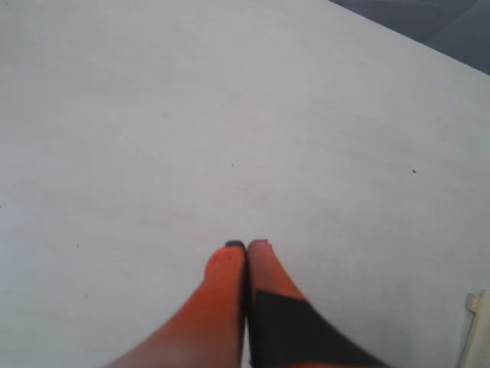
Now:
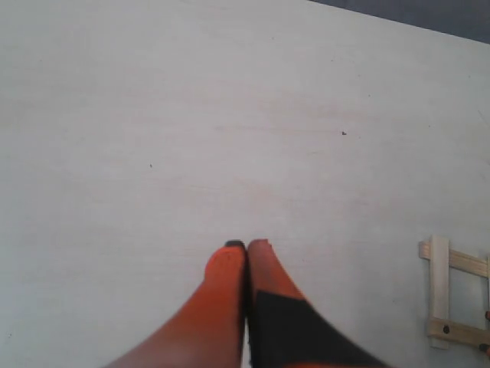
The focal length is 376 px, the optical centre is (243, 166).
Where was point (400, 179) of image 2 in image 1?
[460, 228]
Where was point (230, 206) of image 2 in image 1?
[298, 220]
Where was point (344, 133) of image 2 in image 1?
[414, 172]
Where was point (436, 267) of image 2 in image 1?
[480, 322]
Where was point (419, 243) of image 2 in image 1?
[469, 295]
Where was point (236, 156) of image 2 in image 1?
[310, 173]
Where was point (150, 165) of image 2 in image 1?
[232, 165]
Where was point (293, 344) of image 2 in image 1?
on the gripper
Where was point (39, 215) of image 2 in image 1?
[130, 190]
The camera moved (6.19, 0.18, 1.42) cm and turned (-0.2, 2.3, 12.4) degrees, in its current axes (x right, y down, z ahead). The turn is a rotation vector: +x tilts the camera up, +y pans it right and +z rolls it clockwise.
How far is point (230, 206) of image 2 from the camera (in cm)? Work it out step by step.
Match in image 1: (298, 220)
Lens distortion: small
With the camera's turn undone = (298, 220) rotated by (0.2, -2.3, -12.4) degrees = (293, 207)
Disparity in x = 293 - 230 = 63 px
Pixels from centre = 293 - 243 = 50 px
Depth = (focal length * move right - pixels from centre * move ahead) / disparity = (376 * 6.19 - 50 * 1.42) / 63 = (2327.44 - 71) / 63 = 2256.44 / 63 = 35.8 cm
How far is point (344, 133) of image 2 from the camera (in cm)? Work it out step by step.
Match in image 1: (414, 172)
Lens distortion: small
With the camera's turn undone = (414, 172) rotated by (0.2, -2.3, -12.4) degrees = (393, 136)
Disparity in x = 393 - 344 = 49 px
Pixels from centre = 393 - 243 = 150 px
Depth = (focal length * move right - pixels from centre * move ahead) / disparity = (376 * 6.19 - 150 * 1.42) / 49 = (2327.44 - 213) / 49 = 2114.44 / 49 = 43.2 cm
